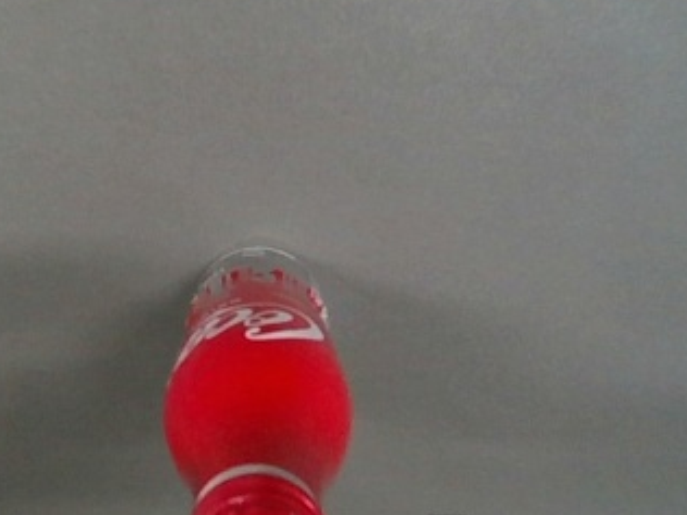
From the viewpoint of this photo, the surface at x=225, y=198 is 12 in away.
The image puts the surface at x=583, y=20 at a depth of 12 in.
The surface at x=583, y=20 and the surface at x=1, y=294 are 9 in apart.
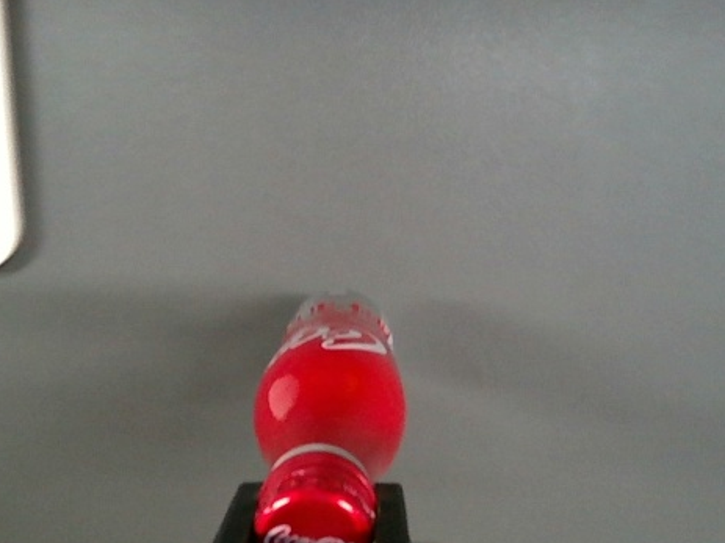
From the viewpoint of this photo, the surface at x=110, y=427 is 16 in away.
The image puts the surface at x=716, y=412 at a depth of 15 in.
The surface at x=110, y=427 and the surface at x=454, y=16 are 13 in apart.
